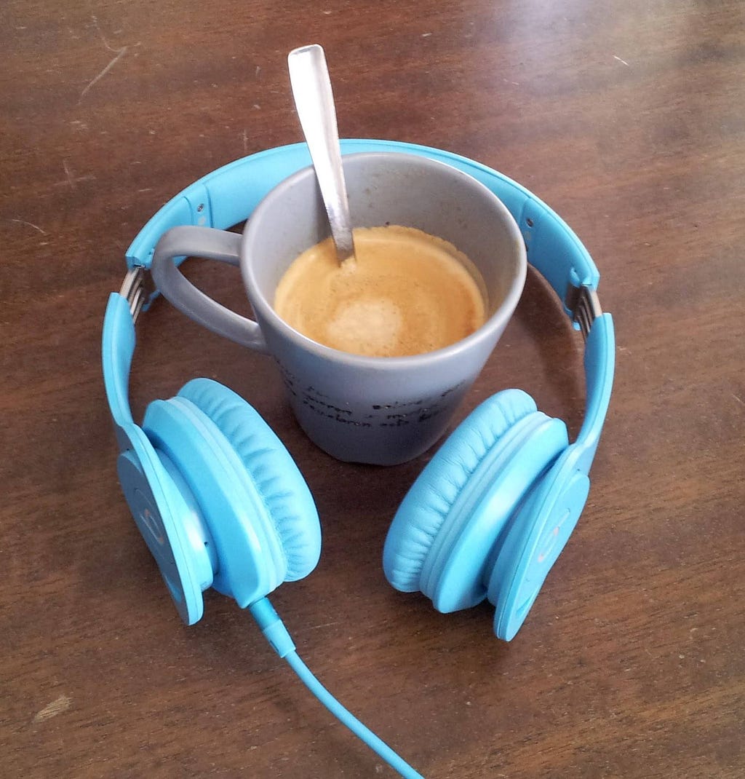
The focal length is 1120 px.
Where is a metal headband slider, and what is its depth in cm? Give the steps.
Position in the image: (137, 289)
Endpoints: (134, 321), (140, 265)
Apparent size = sqrt((140 - 134)**2 + (321 - 265)**2) = 56 px
Physical size ~ 1.9 cm
Depth = focal length * physical size / apparent size = 1120 * 1.9 / 56 = 38.0 cm
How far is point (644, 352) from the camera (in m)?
0.386
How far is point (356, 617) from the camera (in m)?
0.331
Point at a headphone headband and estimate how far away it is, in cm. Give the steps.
Position in the image: (529, 212)
Endpoints: (174, 197), (610, 318)
Apparent size = sqrt((610 - 174)**2 + (318 - 197)**2) = 452 px
Physical size ~ 15.6 cm
Depth = focal length * physical size / apparent size = 1120 * 15.6 / 452 = 38.7 cm
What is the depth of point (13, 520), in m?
0.344
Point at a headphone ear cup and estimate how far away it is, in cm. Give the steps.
Position in the image: (240, 490)
Endpoints: (184, 389), (287, 579)
Apparent size = sqrt((287 - 184)**2 + (579 - 389)**2) = 216 px
Physical size ~ 6.0 cm
Depth = focal length * physical size / apparent size = 1120 * 6.0 / 216 = 31.1 cm
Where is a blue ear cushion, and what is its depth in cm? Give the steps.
Position in the image: (265, 472)
Endpoints: (208, 378), (317, 563)
Apparent size = sqrt((317 - 208)**2 + (563 - 378)**2) = 215 px
Physical size ~ 5.9 cm
Depth = focal length * physical size / apparent size = 1120 * 5.9 / 215 = 30.7 cm
